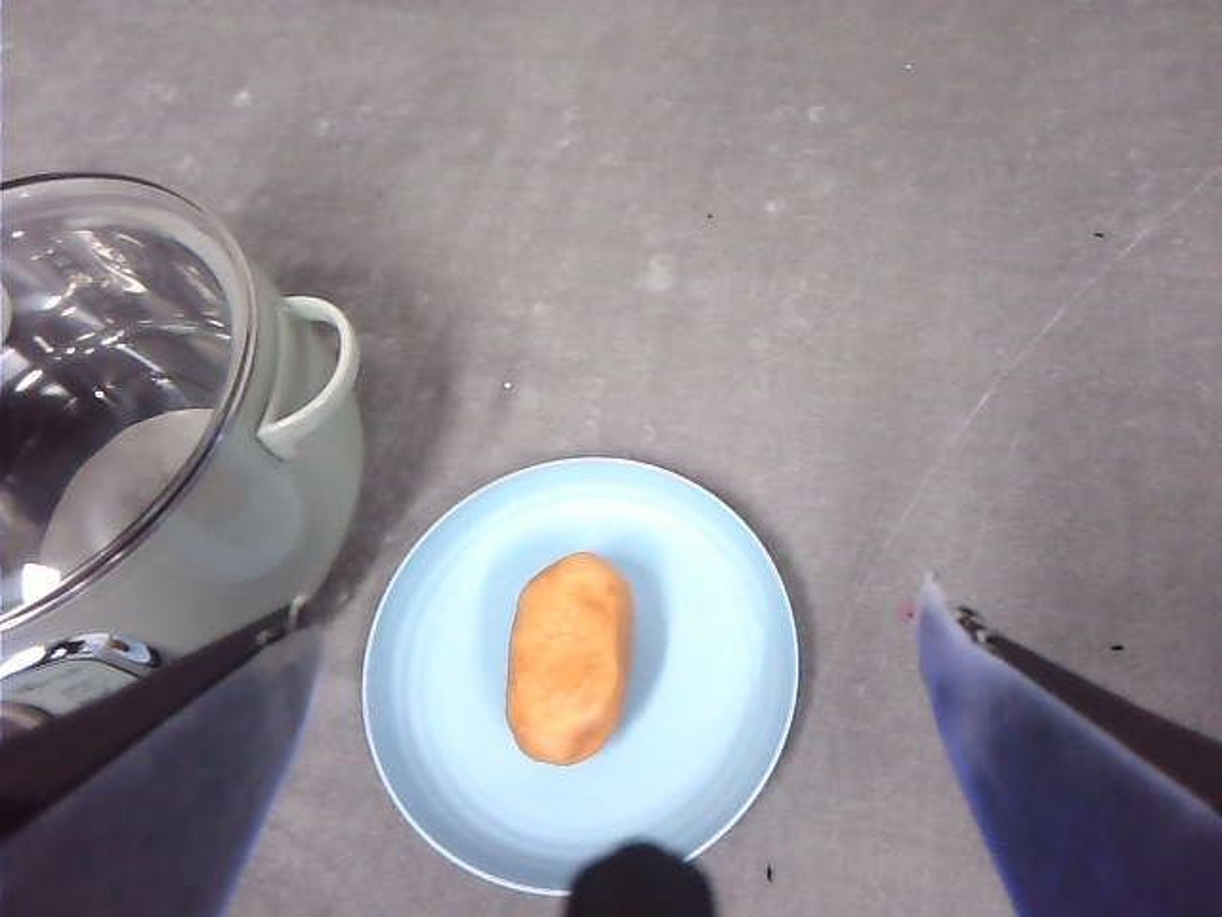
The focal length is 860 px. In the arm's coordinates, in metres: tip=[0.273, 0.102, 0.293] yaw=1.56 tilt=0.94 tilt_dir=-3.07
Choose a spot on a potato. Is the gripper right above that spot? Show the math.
Potato: at (569, 656)
Where the gripper would land: (684, 862)
Offset right in the picture ≈ -0.044 m
Offset up in the picture ≈ 0.072 m
Picture right, in the arm's axes = (cos(yaw), sin(yaw)) = (cos(1.56), sin(1.56)) = (0.011, 1.000)
Picture up, in the arm's axes = (-sin(yaw), cos(yaw)) = (-1.000, 0.011)
Move = offset right × picture right + offset up × picture up = -0.044 × (0.011, 1.000) + 0.072 × (-1.000, 0.011) = (-0.072, -0.043) m
New position = tip + move = (0.273, 0.102) + (-0.072, -0.043) = (0.201, 0.059) m
Distance to move = √((-0.072)² + (-0.043)²) = 0.084 m
Lined up (within 0.02 m)? 0.084 ≥ 0.02, so no
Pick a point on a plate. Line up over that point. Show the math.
Plate: at (726, 648)
Where the gripper would land: (684, 862)
Offset right in the picture ≈ 0.023 m
Offset up in the picture ≈ 0.091 m
Picture right, in the arm's axes = (cos(yaw), sin(yaw)) = (cos(1.56), sin(1.56)) = (0.011, 1.000)
Picture up, in the arm's axes = (-sin(yaw), cos(yaw)) = (-1.000, 0.011)
Move = offset right × picture right + offset up × picture up = 0.023 × (0.011, 1.000) + 0.091 × (-1.000, 0.011) = (-0.091, 0.024) m
New position = tip + move = (0.273, 0.102) + (-0.091, 0.024) = (0.182, 0.126) m
Distance to move = √((-0.091)² + 0.024²) = 0.094 m
Lined up already (within 0.02 m)? 0.094 ≥ 0.02, so no
